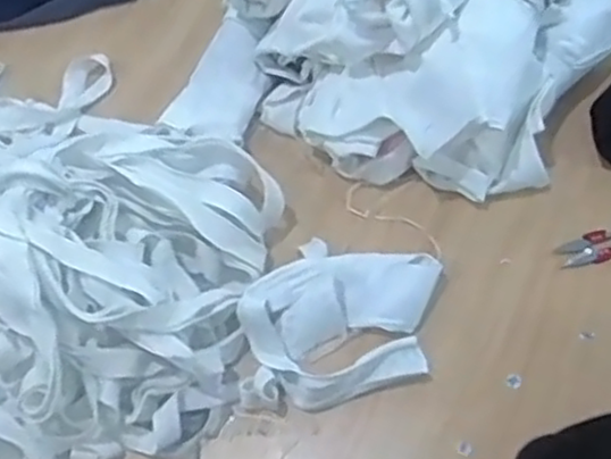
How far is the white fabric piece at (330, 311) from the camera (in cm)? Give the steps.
Edge pixels: (237, 306), (426, 306)
True span ≈ 15.3 cm
Span in the image = 426 - 237 = 189 px
Focal length ≈ 790 px
Depth = focal length × true span / span in the image = 790 × 15.3 / 189 = 64.0 cm
